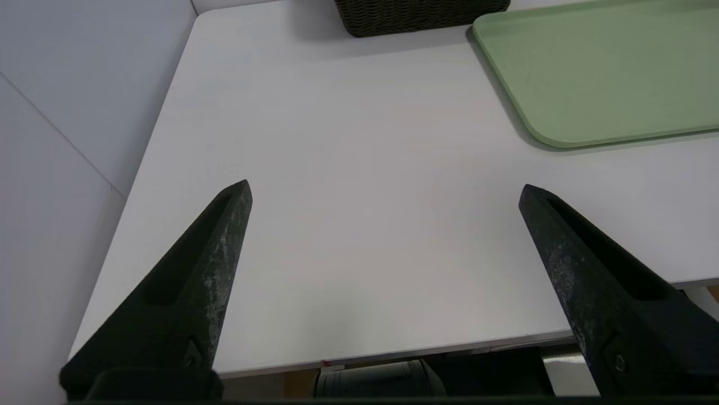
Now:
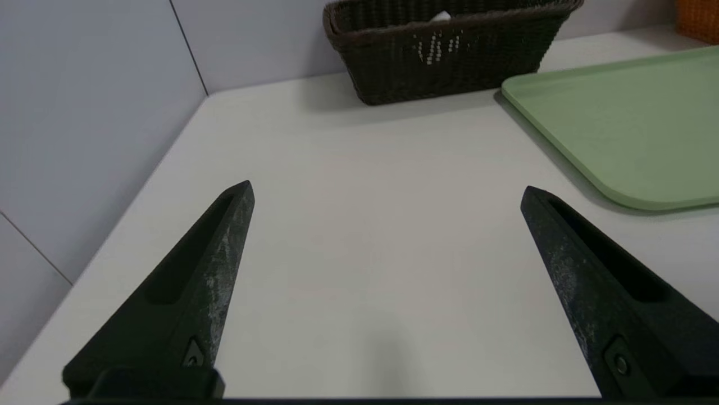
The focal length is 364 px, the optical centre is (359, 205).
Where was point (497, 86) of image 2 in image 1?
[470, 23]
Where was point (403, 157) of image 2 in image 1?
[382, 93]
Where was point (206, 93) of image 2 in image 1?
[196, 12]
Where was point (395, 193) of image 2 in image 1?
[374, 126]
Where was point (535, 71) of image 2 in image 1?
[504, 9]
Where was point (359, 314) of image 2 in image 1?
[347, 219]
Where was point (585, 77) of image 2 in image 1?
[548, 17]
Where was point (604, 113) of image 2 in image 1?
[553, 57]
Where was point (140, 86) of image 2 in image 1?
[141, 16]
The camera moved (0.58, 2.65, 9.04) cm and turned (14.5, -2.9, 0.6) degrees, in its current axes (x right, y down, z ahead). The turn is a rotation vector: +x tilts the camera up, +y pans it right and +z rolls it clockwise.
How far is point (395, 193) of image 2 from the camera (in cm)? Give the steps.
Same point in image 1: (374, 126)
Lens distortion: small
Corrected for the turn = (374, 126) rotated by (-14.5, 2.9, -0.6) degrees = (392, 219)
Shift in y = 219 - 193 = 26 px
Pixels from centre = 219 - 205 = 14 px
Depth = (focal length * move down - pixels from centre * move ahead) / shift = (364 * 2.65 - 14 * 9.04) / 26 = (964.6 - 126.56) / 26 = 838.04 / 26 = 32.2 cm
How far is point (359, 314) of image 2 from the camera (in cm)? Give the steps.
Same point in image 1: (347, 219)
Lens distortion: small
Corrected for the turn = (347, 219) rotated by (-14.5, 2.9, -0.6) degrees = (366, 314)
Shift in x = 366 - 359 = 7 px, too small to triangulate
Depth ≈ 23.0 cm
